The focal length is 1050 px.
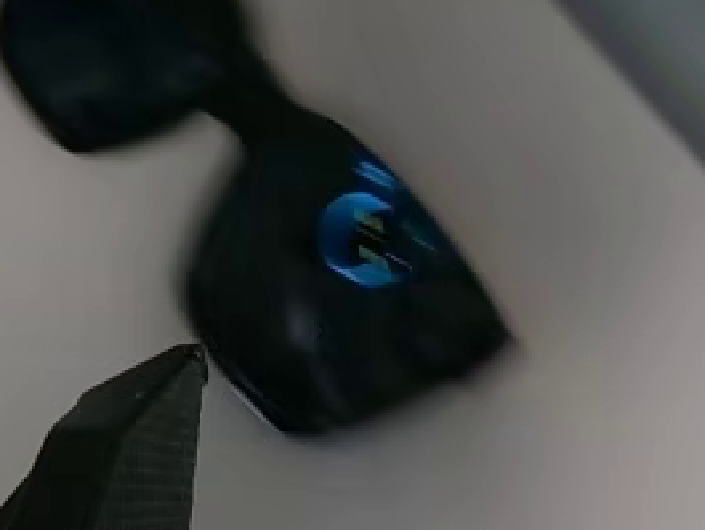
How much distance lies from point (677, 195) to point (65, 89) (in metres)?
0.134

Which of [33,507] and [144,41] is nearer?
[33,507]

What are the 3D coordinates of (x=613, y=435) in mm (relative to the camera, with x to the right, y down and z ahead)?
(53, 35, 209)

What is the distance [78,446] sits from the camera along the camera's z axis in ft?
0.327

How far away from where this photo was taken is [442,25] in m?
0.241

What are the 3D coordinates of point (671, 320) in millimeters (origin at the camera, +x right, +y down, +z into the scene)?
(68, 12, 218)

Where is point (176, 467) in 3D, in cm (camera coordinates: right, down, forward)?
(-1.9, 2.2, 11.4)

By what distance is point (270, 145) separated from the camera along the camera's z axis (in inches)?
8.29

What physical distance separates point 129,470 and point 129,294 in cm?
12.0

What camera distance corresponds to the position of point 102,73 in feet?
0.739

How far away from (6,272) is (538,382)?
0.364 ft

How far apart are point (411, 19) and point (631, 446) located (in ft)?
0.352

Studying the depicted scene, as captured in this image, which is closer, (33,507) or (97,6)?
(33,507)

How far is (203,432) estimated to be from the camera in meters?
0.207

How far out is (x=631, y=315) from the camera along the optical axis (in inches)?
8.60

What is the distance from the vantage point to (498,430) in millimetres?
209

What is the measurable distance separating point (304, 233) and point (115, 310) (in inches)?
1.69

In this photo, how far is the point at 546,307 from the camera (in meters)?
0.218

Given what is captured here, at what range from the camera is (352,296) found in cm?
20.3

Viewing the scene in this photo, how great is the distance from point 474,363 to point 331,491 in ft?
0.124
